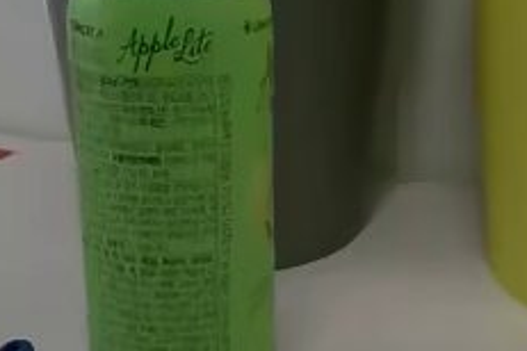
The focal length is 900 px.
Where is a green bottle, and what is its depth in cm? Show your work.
Pixel: (167, 46)
Endpoints: (77, 151), (271, 149)
Size in the image = sqrt((271 - 77)^2 + (151 - 149)^2) = 194 px
True size ≈ 5.9 cm
Distance from the camera = focal length * true size / size in the image = 900 * 5.9 / 194 = 27.4 cm
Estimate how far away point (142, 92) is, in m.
0.257
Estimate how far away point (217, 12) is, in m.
0.259
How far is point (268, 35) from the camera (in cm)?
28.2
